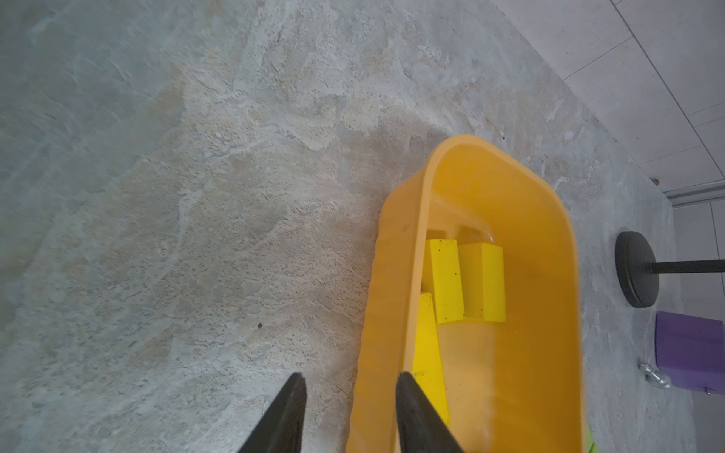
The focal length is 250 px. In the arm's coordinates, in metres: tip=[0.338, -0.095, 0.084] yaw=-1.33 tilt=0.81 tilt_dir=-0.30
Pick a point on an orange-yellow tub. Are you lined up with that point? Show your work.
Orange-yellow tub: at (474, 197)
Where the gripper would land if lowered straight down: (299, 347)
Error right in the picture ≈ 0.155 m
Error up in the picture ≈ 0.109 m
Picture right, in the arm's axes = (cos(yaw), sin(yaw)) = (cos(-1.33), sin(-1.33)) = (0.238, -0.971)
Picture up, in the arm's axes = (-sin(yaw), cos(yaw)) = (0.971, 0.238)
Move = error right * picture right + error up * picture up = 0.155 * (0.238, -0.971) + 0.109 * (0.971, 0.238) = (0.143, -0.125) m
Goal = tip + move = (0.338, -0.095) + (0.143, -0.125) = (0.481, -0.220) m
Distance to move = sqrt(0.143^2 + (-0.125)^2) = 0.190 m
Lined up (within 0.02 m)? 0.190 >= 0.02, so no
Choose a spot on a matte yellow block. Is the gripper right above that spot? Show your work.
Matte yellow block: at (426, 356)
Where the gripper would land if lowered straight down: (299, 347)
Error right in the picture ≈ 0.088 m
Error up in the picture ≈ -0.012 m
Picture right, in the arm's axes = (cos(yaw), sin(yaw)) = (cos(-1.33), sin(-1.33)) = (0.238, -0.971)
Picture up, in the arm's axes = (-sin(yaw), cos(yaw)) = (0.971, 0.238)
Move = error right * picture right + error up * picture up = 0.088 * (0.238, -0.971) + (-0.012) * (0.971, 0.238) = (0.009, -0.088) m
Goal = tip + move = (0.338, -0.095) + (0.009, -0.088) = (0.347, -0.183) m
Distance to move = sqrt(0.009^2 + (-0.088)^2) = 0.088 m
Lined up (within 0.02 m)? 0.088 >= 0.02, so no
